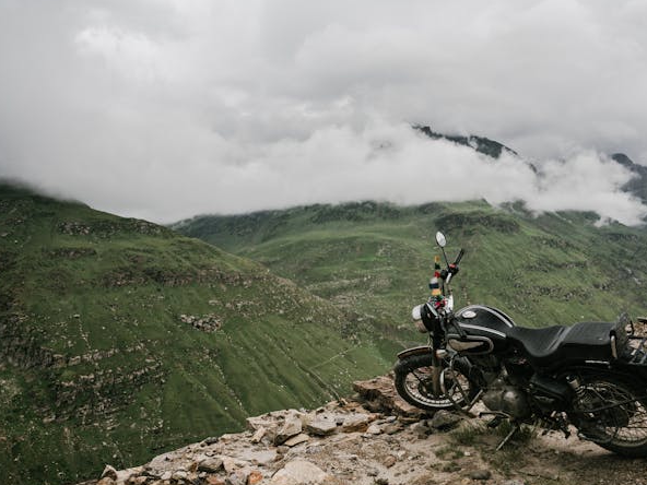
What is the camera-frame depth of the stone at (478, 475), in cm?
688.7
